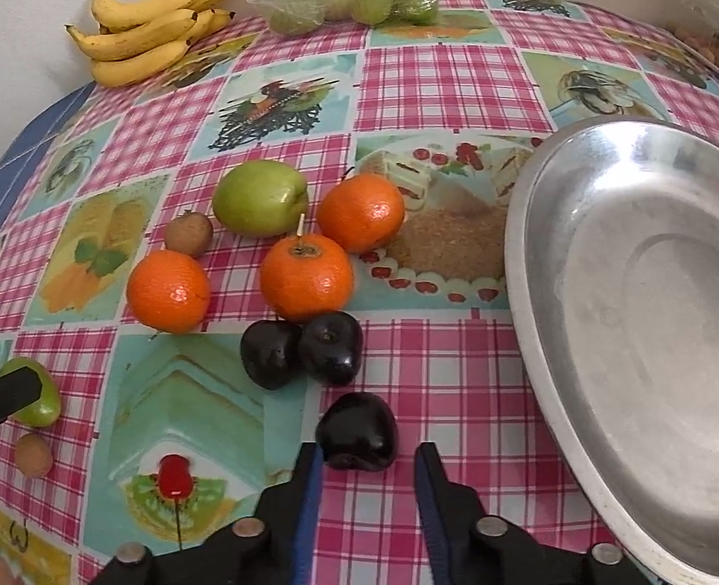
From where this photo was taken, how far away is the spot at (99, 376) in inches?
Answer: 6.8 inches
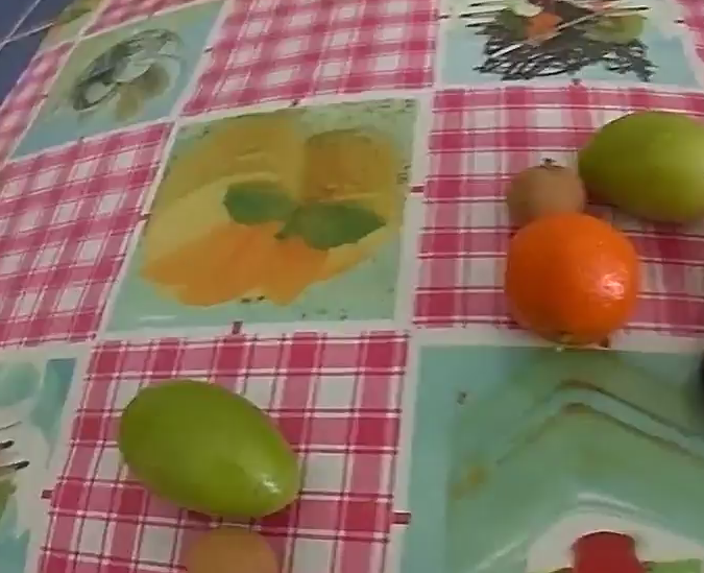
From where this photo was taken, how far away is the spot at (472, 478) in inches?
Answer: 6.8 inches
